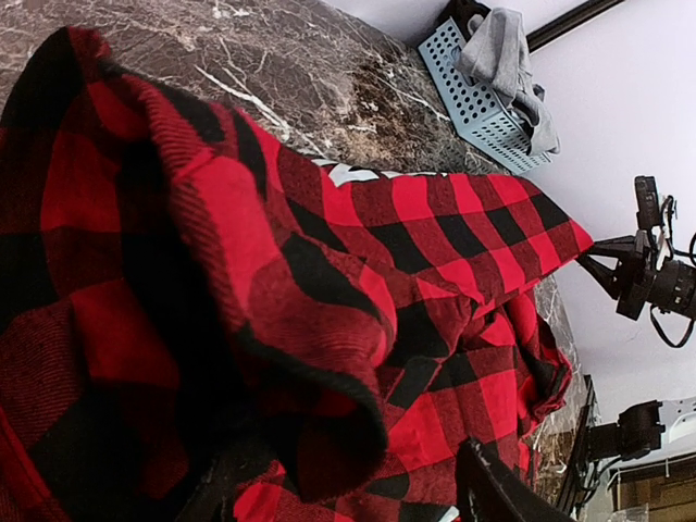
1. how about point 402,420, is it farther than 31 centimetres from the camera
No
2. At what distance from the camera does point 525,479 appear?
Close to 31.1 centimetres.
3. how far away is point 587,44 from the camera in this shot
Its depth is about 57.1 centimetres.
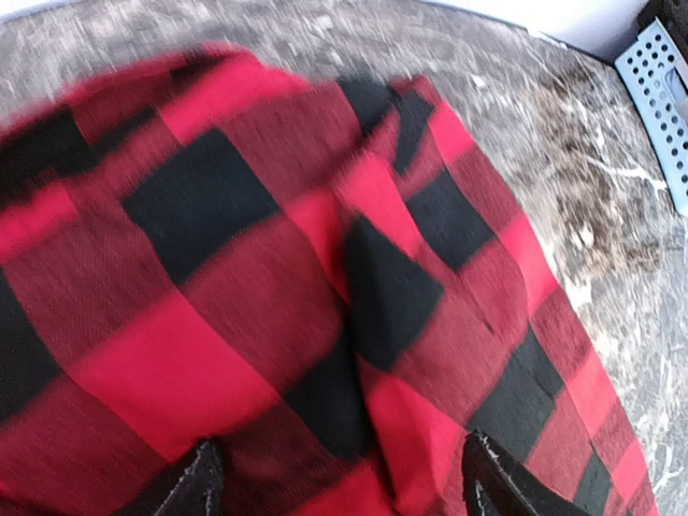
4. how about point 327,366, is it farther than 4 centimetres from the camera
Yes
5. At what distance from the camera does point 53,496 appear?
Close to 6.1 centimetres.
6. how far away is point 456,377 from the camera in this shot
Its depth is about 11.2 centimetres.
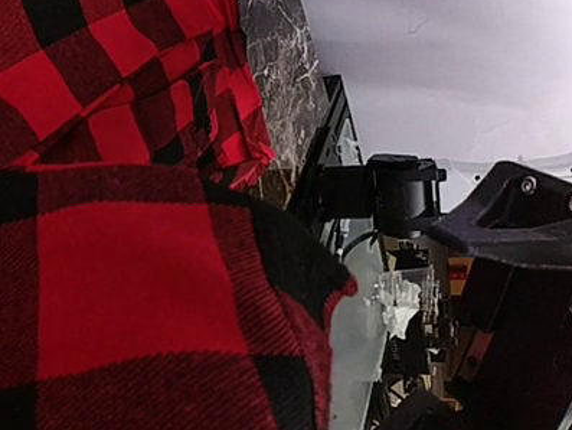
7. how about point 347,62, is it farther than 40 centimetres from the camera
Yes
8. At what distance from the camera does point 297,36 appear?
Close to 55.5 centimetres.
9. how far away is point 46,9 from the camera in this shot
Its depth is about 21.3 centimetres.
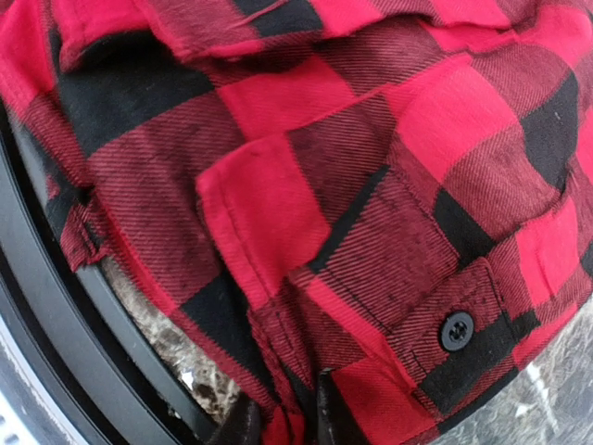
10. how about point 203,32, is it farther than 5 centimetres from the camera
Yes
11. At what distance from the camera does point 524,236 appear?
Close to 8.2 centimetres.
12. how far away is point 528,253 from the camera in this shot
Its depth is about 8.2 centimetres.
